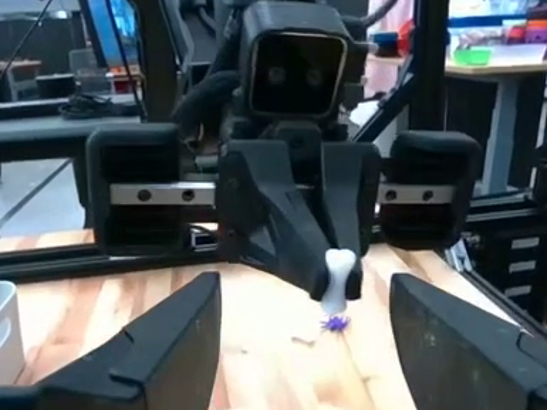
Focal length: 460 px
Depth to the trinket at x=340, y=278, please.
About 15.4 cm.

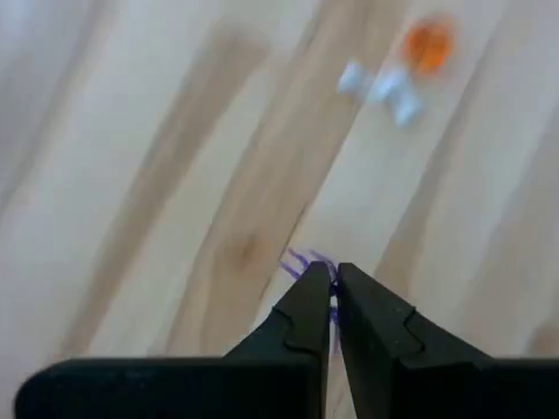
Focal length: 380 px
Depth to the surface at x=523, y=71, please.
About 18.6 cm.

